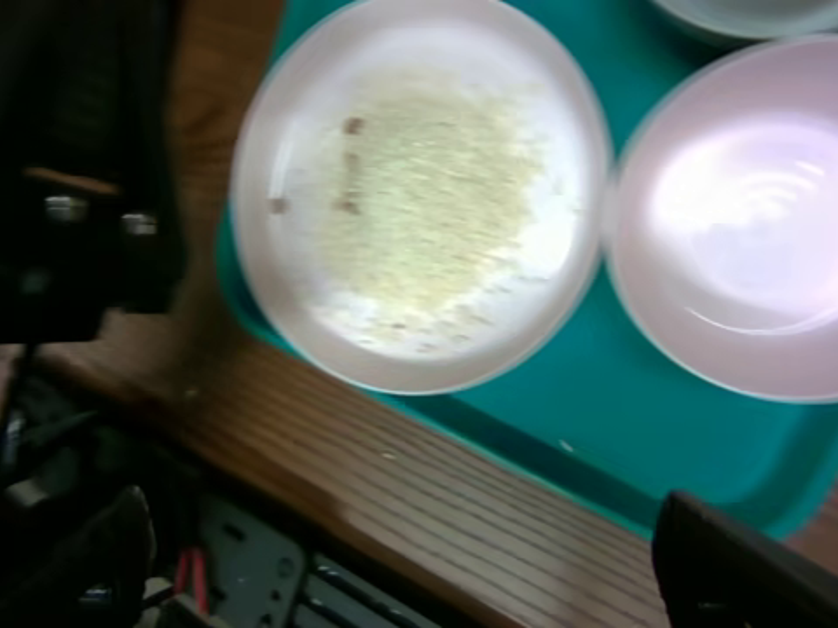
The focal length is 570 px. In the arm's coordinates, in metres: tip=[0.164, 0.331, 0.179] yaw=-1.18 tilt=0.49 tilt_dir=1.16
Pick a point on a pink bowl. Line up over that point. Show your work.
Pink bowl: pixel (789, 208)
Spot straight below the gripper: (538, 357)
Error right in the image ≈ 0.097 m
Error up in the image ≈ 0.066 m
Image right, in the arm's axes = (cos(yaw), sin(yaw)) = (cos(-1.18), sin(-1.18)) = (0.381, -0.925)
Image up, in the arm's axes = (-sin(yaw), cos(yaw)) = (0.925, 0.381)
Move = error right × image right + error up × image up = 0.097 × (0.381, -0.925) + 0.066 × (0.925, 0.381) = (0.098, -0.065) m
New position = tip + move = (0.164, 0.331) + (0.098, -0.065) = (0.262, 0.266) m
Distance to move = √(0.098² + (-0.065)²) = 0.118 m
Lined up before the move (within 0.02 m)? 0.118 ≥ 0.02, so no
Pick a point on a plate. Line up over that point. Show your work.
Plate: pixel (423, 184)
Spot straight below the gripper: (538, 357)
Error right in the image ≈ -0.052 m
Error up in the image ≈ 0.080 m
Image right, in the arm's axes = (cos(yaw), sin(yaw)) = (cos(-1.18), sin(-1.18)) = (0.381, -0.925)
Image up, in the arm's axes = (-sin(yaw), cos(yaw)) = (0.925, 0.381)
Move = error right × image right + error up × image up = -0.052 × (0.381, -0.925) + 0.080 × (0.925, 0.381) = (0.054, 0.079) m
New position = tip + move = (0.164, 0.331) + (0.054, 0.079) = (0.218, 0.410) m
Distance to move = √(0.054² + 0.079²) = 0.096 m
Lined up before the move (within 0.02 m)? 0.096 ≥ 0.02, so no
